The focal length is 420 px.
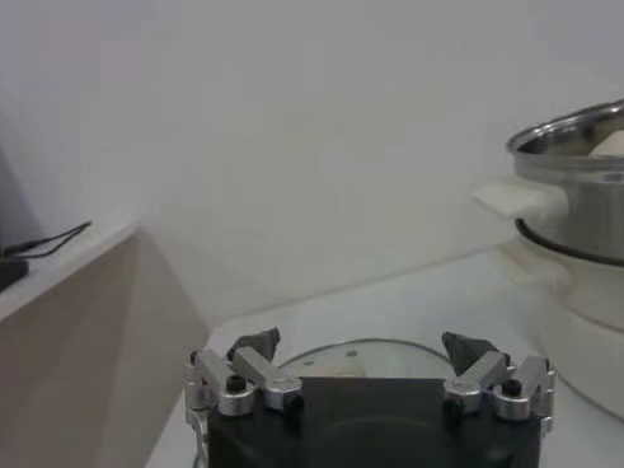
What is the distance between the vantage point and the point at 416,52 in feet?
1.912

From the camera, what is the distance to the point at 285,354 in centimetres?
56.0

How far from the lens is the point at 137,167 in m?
0.651

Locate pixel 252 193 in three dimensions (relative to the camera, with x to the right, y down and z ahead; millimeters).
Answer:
(-91, -62, 656)

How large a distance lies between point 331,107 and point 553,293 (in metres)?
0.404

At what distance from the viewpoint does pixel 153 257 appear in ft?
2.278

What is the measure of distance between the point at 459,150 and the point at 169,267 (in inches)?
19.51

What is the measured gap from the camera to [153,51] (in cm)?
60.1

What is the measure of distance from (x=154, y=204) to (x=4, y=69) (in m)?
0.267

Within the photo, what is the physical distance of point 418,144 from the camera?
62.0 cm

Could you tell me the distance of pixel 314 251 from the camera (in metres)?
0.680

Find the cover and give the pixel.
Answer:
(370,361)

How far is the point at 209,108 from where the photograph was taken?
24.44 inches

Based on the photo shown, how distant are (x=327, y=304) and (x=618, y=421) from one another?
413 mm

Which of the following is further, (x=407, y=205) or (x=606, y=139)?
(x=407, y=205)

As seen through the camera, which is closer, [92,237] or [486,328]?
[486,328]

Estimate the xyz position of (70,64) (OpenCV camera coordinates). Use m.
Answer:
(-0.338, -0.238, 0.613)

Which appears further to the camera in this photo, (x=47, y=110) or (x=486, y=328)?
(x=47, y=110)
